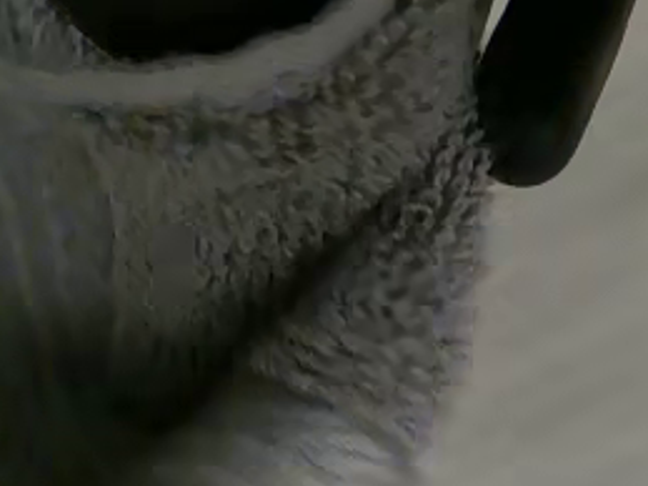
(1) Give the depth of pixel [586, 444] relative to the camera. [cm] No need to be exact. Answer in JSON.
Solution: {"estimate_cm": 57}
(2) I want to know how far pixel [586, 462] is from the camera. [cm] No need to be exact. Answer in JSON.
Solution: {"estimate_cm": 57}
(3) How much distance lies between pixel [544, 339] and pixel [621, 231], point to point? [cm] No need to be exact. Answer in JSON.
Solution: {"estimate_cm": 8}
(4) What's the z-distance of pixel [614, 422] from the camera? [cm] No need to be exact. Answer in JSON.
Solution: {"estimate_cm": 57}
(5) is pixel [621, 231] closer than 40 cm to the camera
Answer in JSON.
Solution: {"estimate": false}
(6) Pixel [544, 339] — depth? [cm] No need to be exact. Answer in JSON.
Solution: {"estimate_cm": 60}
